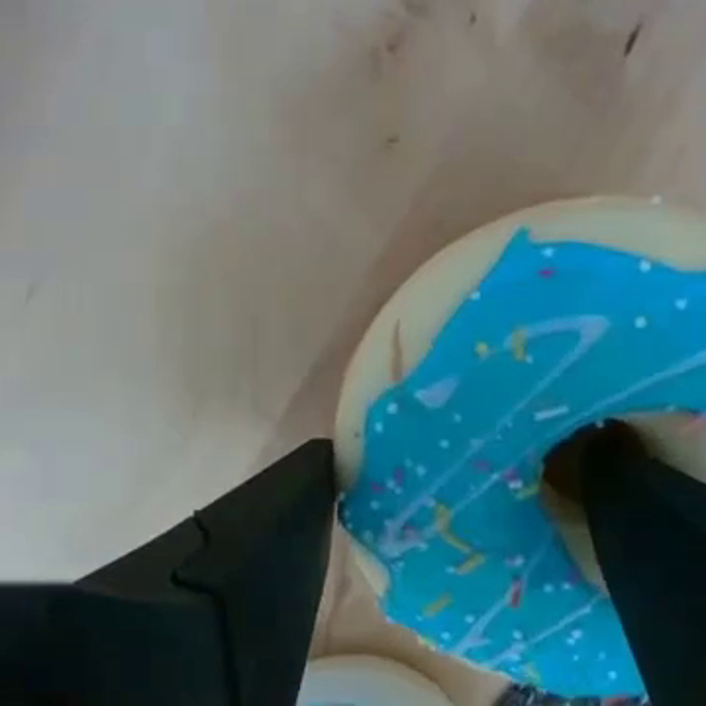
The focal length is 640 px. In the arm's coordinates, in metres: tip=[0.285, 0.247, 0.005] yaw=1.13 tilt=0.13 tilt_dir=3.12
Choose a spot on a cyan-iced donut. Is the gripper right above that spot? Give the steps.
Cyan-iced donut: pixel (504, 514)
Spot straight below the gripper: (465, 470)
Gap right in the picture ≈ 0.005 m
Gap up in the picture ≈ 0.001 m
Picture right, in the arm's axes = (cos(yaw), sin(yaw)) = (cos(1.13), sin(1.13)) = (0.427, 0.904)
Picture up, in the arm's axes = (-sin(yaw), cos(yaw)) = (-0.904, 0.427)
Move = gap right × picture right + gap up × picture up = 0.005 × (0.427, 0.904) + 0.001 × (-0.904, 0.427) = (0.001, 0.005) m
Goal = tip + move = (0.285, 0.247) + (0.001, 0.005) = (0.286, 0.252) m
Length of the move = √(0.001² + 0.005²) = 0.005 m
Lined up (within 0.02 m)? 0.005 < 0.02, so yes
